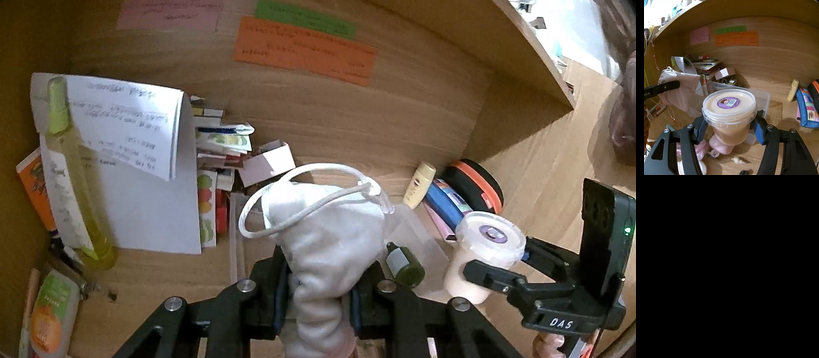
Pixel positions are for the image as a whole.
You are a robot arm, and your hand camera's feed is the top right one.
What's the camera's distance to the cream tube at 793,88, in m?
0.270 m
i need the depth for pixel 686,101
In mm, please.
177 mm
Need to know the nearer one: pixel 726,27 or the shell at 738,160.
the shell at 738,160
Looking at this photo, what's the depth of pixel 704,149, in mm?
150 mm
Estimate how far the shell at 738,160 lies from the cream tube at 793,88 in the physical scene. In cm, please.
31.5 cm
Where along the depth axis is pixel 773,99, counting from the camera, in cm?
33.1 cm
